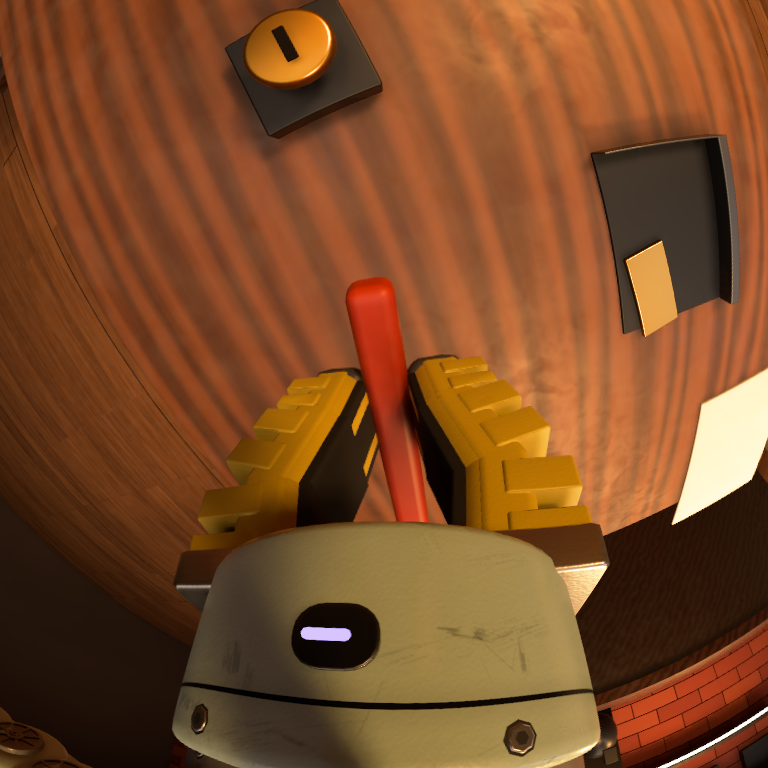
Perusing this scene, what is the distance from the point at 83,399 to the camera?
1.26 m

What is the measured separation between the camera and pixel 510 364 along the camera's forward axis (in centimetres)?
33.5

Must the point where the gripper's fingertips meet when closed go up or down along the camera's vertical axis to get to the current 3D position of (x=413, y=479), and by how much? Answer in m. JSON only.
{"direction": "down", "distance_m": 0.024}

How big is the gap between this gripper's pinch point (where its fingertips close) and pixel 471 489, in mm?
51

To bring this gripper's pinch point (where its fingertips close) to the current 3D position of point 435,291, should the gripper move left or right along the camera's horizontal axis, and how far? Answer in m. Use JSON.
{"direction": "right", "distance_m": 0.041}

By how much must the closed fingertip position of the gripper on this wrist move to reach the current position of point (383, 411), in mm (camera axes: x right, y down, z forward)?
(-3, -3, -2)

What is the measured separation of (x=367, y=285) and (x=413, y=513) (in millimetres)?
95

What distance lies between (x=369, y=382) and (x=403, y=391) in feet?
0.04

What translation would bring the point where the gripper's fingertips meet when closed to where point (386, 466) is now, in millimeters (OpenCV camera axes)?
(-2, 18, 13)

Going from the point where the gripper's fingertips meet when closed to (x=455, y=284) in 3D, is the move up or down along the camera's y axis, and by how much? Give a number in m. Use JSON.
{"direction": "up", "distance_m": 0.096}

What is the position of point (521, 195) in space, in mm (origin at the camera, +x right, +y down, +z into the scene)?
(111, -152, 253)

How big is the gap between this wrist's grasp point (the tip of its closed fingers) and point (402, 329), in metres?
0.21

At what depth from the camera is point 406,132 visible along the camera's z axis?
23.1cm

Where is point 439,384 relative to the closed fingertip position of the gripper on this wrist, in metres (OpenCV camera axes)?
(0.013, -0.012, -0.018)

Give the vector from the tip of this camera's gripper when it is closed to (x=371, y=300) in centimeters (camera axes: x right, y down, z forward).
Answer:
(-0.6, -3.4, -2.1)

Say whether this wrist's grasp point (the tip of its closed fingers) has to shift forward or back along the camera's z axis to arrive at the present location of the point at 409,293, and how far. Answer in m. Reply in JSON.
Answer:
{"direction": "forward", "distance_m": 0.184}

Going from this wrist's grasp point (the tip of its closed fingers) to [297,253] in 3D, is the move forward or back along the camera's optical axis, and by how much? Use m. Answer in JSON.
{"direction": "forward", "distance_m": 0.166}

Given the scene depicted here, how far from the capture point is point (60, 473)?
156.9 cm

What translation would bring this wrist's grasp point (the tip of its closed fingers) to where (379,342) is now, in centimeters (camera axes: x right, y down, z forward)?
(-0.4, -2.4, -1.5)
